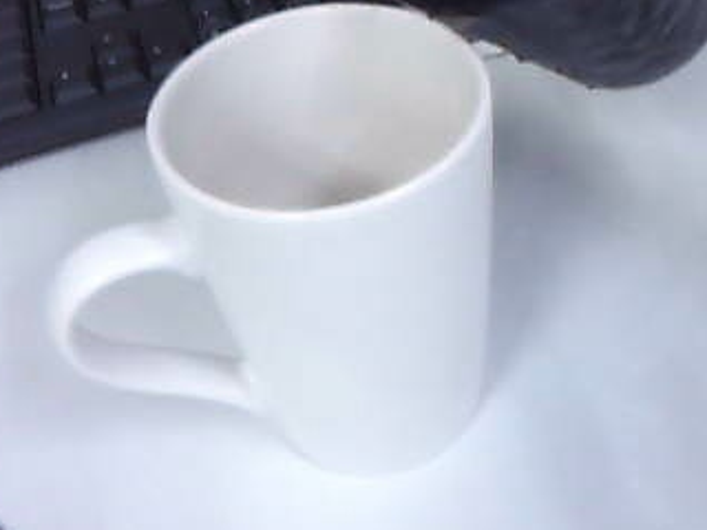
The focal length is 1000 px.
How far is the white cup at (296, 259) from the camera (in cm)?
29.3
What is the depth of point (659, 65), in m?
0.293
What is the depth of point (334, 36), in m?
0.271
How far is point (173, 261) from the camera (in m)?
0.243
